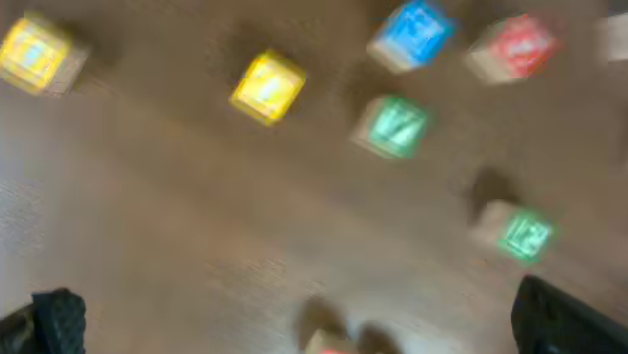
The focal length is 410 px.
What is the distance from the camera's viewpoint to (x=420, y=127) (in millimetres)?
298

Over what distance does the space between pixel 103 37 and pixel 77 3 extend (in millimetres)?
26

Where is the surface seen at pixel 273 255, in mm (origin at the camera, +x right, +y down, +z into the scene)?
(-29, 56, 294)

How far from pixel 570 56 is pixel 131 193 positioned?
331mm

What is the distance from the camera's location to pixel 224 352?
0.300 m

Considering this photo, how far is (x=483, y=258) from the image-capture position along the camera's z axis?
321mm

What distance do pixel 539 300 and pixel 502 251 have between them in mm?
255

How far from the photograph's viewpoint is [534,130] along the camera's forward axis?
0.312m

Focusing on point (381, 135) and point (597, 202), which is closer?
point (381, 135)

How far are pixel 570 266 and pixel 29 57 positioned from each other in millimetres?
405

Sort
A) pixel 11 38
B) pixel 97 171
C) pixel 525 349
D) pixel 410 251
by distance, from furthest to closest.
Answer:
pixel 410 251
pixel 97 171
pixel 11 38
pixel 525 349

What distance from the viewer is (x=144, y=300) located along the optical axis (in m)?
0.285

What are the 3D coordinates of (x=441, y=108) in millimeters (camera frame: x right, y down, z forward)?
(91, -49, 299)

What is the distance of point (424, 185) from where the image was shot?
30.5cm

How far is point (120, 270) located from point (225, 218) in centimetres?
8.2

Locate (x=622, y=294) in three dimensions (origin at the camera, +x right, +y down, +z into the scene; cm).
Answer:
(24.6, 9.3, 34.4)

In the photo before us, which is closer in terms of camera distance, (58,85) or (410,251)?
(58,85)

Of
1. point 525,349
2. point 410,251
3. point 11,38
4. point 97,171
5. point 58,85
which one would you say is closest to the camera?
point 525,349

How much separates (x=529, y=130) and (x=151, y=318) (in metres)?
0.308

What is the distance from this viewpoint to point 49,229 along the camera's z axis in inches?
10.52

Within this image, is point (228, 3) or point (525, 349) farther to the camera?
point (228, 3)

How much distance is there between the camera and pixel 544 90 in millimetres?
309

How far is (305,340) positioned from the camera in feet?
1.011
